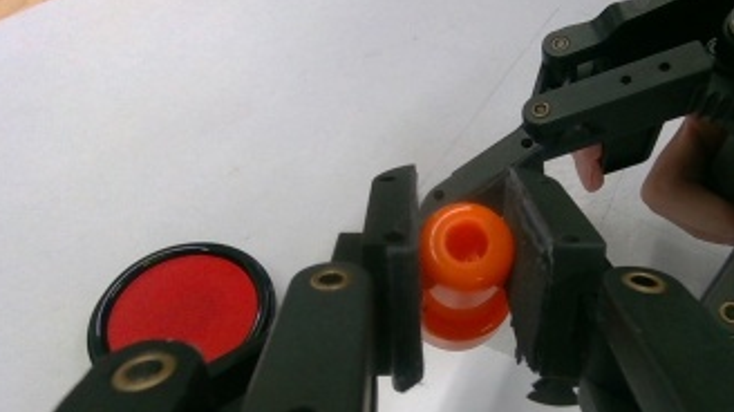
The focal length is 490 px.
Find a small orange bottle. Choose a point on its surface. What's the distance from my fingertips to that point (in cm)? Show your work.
Where the fingertips would meet: at (448, 234), depth: about 10.8 cm
Small orange bottle: at (464, 233), depth: about 10.6 cm
Ahead = object depth - fingertip depth = 10.6 - 10.8 = -0.2 cm
Right of the fingertips: about 0.3 cm
Down from the fingertips: about 0.0 cm
Straight-line distance = sqrt(ahead^2 + right^2 + down^2) = sqrt((-0.2)^2 + 0.3^2 + 0.0^2) = 0.4 cm
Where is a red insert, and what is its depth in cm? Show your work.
Pixel: (189, 303)
Edge pixels: (117, 298), (255, 314)
Span in pixels = sqrt((255 - 117)^2 + (314 - 298)^2) = 139 px
Real span: about 5.4 cm
Depth = focal length * real span / span in pixels = 490 * 5.4 / 139 = 19.0 cm
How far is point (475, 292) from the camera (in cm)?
10.5
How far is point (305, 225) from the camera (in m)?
0.234
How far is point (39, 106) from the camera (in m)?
0.265
